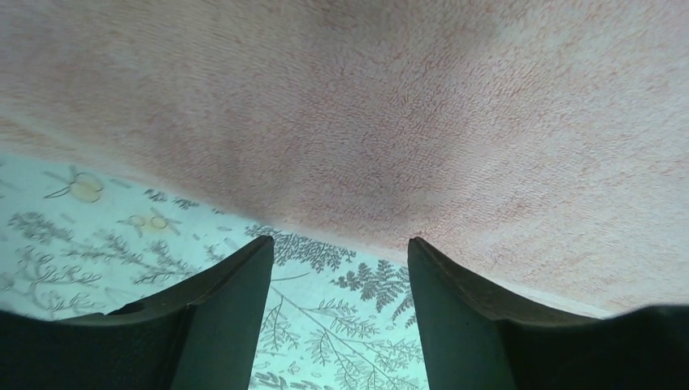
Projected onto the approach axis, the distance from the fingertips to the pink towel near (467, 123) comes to 3.1cm.
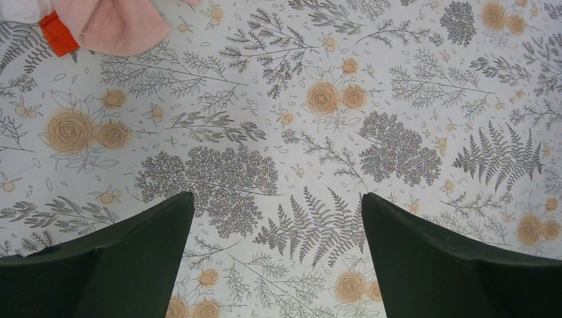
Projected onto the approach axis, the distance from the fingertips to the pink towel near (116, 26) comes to 21.2cm.
